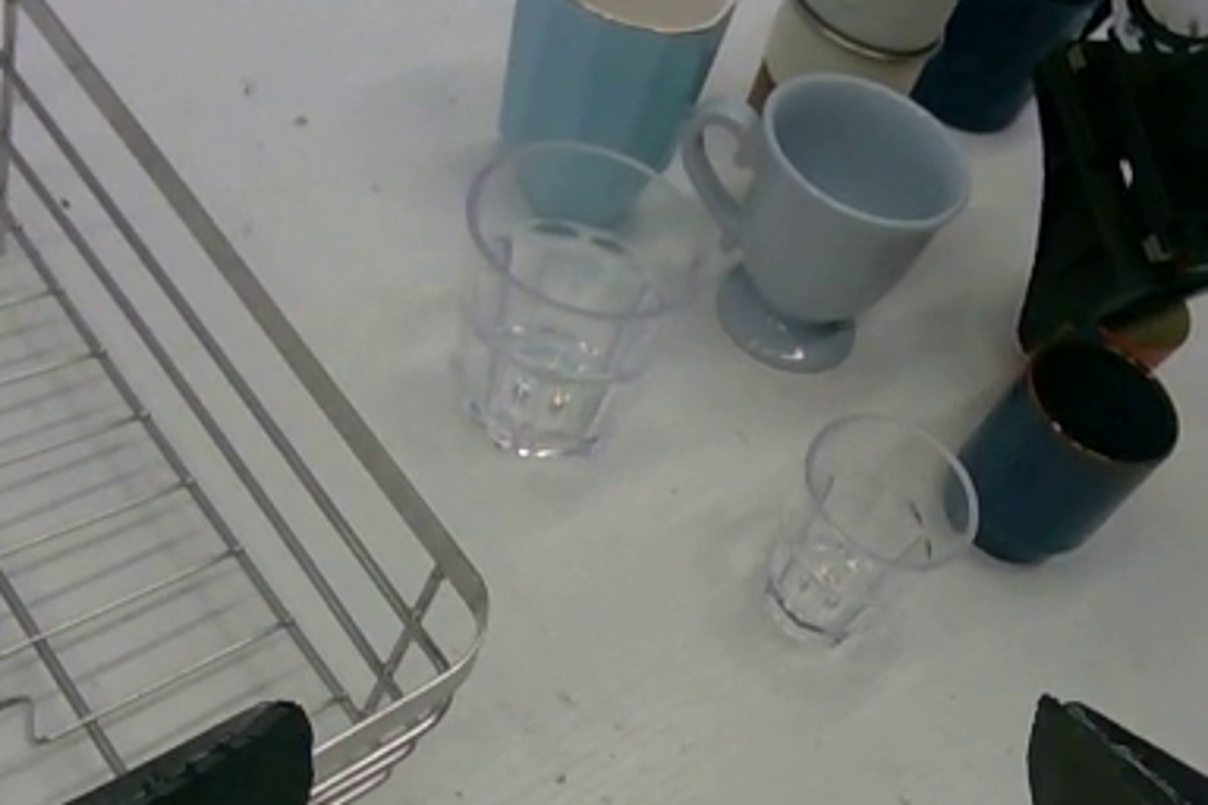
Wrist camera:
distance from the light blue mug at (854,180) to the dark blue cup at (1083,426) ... 0.139 metres
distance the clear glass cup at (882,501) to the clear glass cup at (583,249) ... 0.147 metres
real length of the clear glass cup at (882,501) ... 0.081 metres
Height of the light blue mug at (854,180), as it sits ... 0.095 metres
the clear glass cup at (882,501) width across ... 0.056 metres
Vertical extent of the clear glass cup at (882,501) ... 0.055 metres
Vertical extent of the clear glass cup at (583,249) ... 0.087 metres
